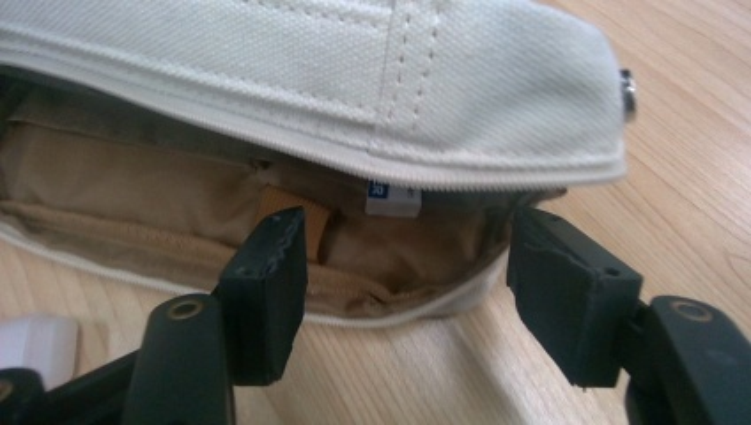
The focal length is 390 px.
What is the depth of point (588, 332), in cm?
7.0
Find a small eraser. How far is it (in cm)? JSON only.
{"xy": [392, 200], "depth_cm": 13.0}
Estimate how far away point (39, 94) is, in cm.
16.1
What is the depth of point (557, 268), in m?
0.08
